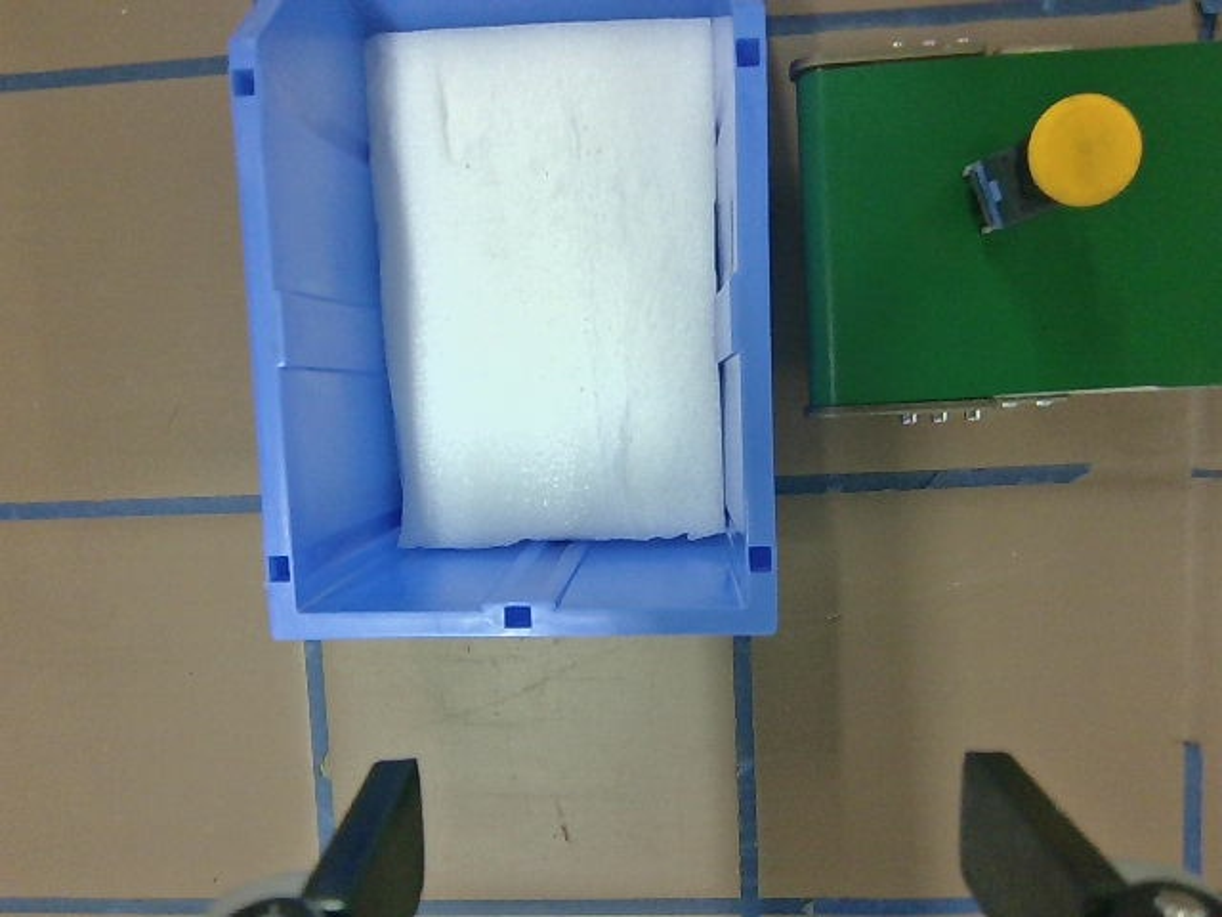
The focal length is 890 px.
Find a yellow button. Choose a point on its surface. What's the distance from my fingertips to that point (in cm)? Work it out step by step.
Where the fingertips would meet: pixel (684, 779), depth ≈ 16.0 cm
Yellow button: pixel (1083, 148), depth ≈ 30.7 cm
Forward = object depth - fingertip depth = 30.7 - 16.0 = 14.7 cm
Right of the fingertips ≈ 15.0 cm
Down from the fingertips ≈ -16.7 cm
Distance = sqrt(forward^2 + right^2 + down^2) = sqrt(14.7^2 + 15.0^2 + (-16.7)^2) = 26.8 cm
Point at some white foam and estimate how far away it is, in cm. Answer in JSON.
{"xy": [545, 182], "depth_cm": 43.5}
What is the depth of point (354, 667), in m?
0.50
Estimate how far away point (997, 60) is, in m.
0.38
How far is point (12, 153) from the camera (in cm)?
48.4
